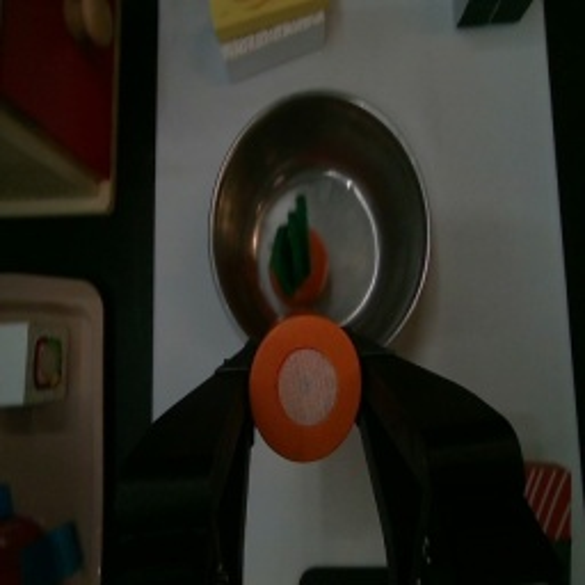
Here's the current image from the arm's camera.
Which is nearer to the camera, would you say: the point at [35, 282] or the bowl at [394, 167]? the bowl at [394, 167]
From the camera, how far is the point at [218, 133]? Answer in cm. I'd say 25.5cm.
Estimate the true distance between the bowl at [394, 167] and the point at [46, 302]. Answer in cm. About 24.6cm.
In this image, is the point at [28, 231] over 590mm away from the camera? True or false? false
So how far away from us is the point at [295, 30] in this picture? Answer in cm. The depth is 24.0cm.
